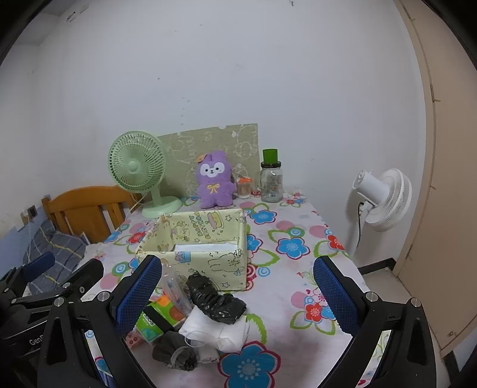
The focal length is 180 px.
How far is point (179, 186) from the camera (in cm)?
78.2
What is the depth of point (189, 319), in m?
0.224
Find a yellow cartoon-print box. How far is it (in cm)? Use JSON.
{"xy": [207, 241], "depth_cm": 43.4}
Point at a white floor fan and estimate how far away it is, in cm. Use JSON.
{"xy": [386, 194], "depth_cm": 56.6}
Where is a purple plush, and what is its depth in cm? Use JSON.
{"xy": [216, 189], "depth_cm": 64.2}
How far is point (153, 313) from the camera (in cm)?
21.4
